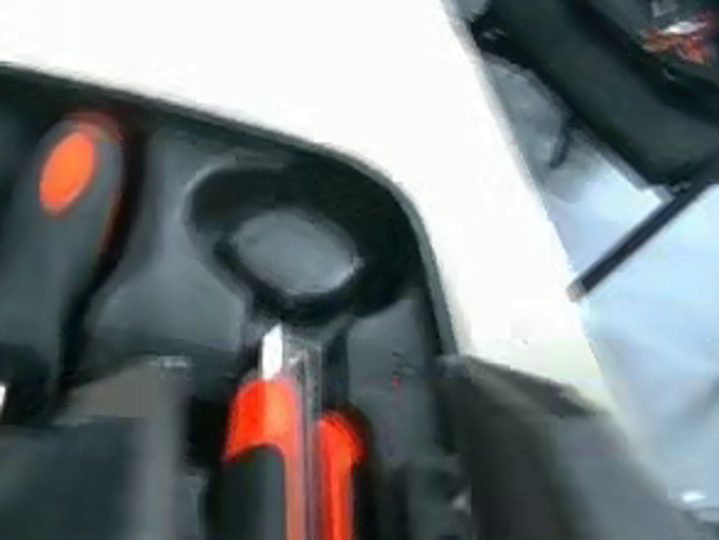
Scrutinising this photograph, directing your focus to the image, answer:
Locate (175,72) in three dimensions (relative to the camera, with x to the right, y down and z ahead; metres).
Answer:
(-0.060, -0.064, 0.315)

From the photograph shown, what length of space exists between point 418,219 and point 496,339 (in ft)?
0.170

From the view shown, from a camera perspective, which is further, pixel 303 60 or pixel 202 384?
pixel 303 60

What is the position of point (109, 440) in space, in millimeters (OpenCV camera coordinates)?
(-20, 13, 74)

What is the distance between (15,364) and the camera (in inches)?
6.60

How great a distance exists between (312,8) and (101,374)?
0.235m

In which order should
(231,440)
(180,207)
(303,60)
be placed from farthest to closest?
(303,60)
(180,207)
(231,440)

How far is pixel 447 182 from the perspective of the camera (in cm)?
32.1

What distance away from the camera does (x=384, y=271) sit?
232 mm

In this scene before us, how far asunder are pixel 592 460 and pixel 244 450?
0.098 m

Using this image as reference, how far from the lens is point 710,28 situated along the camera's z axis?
4.002 feet

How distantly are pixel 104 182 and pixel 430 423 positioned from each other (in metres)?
0.087

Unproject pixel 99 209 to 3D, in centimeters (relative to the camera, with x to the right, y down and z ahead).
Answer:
(-5.6, -1.3, 20.4)

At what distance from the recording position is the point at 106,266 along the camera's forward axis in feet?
0.653

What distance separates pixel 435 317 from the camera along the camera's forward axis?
8.54 inches

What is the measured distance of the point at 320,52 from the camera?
0.356 meters

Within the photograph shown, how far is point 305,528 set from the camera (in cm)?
16.1

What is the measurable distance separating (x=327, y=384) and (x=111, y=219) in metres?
0.059

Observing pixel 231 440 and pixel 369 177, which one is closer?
pixel 231 440

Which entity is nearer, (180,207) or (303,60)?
(180,207)

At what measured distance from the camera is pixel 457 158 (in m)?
0.334

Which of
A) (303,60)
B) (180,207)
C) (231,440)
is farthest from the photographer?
(303,60)

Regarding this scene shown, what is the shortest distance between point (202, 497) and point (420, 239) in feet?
0.303
